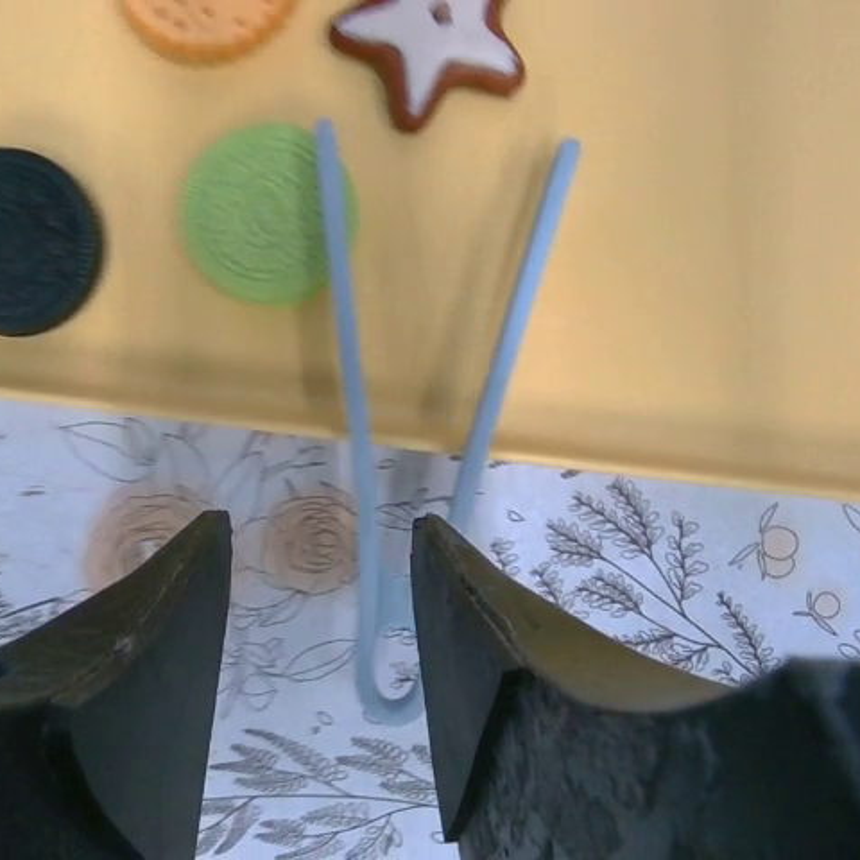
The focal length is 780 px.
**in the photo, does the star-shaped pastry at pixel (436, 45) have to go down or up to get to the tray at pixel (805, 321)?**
Down.

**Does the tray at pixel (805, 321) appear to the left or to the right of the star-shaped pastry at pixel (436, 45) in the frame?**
Right.

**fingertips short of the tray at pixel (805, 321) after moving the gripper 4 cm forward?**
Yes.

